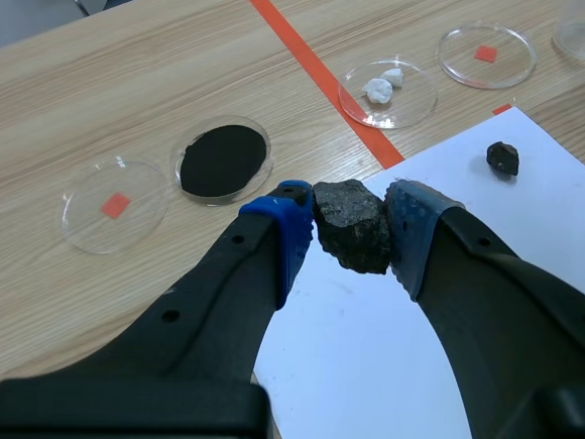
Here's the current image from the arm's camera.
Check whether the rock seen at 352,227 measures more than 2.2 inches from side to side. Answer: No
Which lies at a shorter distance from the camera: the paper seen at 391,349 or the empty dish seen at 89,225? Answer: It's the paper.
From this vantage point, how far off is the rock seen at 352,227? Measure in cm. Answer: Looks like 13.6 centimeters.
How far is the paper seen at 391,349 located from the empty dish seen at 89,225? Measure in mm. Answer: 261 millimeters
